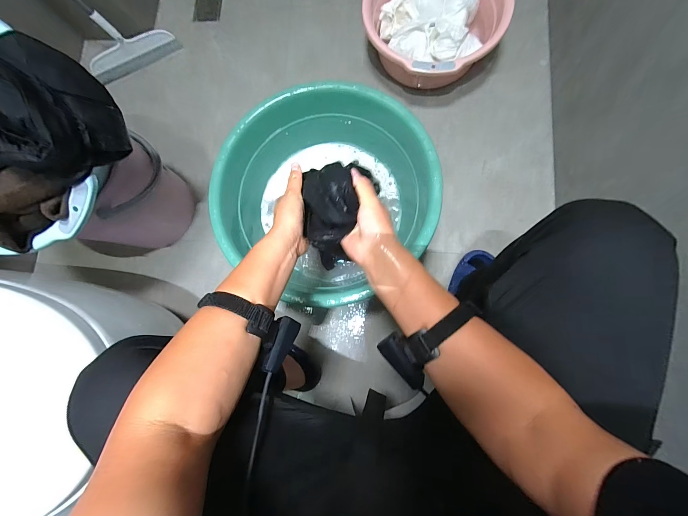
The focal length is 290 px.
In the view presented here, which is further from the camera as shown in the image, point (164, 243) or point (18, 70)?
point (164, 243)

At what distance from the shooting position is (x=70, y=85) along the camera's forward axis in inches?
17.08

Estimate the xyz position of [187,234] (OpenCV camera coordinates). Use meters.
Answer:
(-0.481, -0.072, 0.890)

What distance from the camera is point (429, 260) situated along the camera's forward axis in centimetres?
84.0

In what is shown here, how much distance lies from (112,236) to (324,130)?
571 mm

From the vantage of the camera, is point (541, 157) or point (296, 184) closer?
point (296, 184)

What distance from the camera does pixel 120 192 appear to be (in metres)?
0.587

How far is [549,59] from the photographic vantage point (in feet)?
2.975

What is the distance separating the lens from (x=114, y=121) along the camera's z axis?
0.477 meters

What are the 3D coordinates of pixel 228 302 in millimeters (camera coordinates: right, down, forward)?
(-129, 49, 322)

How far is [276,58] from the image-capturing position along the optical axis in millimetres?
1001

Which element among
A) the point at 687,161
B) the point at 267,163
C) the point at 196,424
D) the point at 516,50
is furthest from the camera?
the point at 516,50

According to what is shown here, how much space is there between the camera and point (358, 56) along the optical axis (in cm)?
96.5

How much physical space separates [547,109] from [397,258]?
88.7 cm

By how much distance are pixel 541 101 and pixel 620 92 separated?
0.937 feet

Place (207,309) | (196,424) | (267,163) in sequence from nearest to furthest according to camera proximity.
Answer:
(196,424) < (207,309) < (267,163)

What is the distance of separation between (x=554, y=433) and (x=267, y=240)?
1.210ft

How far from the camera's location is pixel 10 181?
1.401ft

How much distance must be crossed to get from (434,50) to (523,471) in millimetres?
945

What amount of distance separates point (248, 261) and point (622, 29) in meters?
0.935

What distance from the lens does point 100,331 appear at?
435mm

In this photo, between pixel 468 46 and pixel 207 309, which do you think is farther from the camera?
pixel 468 46

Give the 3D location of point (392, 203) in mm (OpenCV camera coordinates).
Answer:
(140, -158, 838)
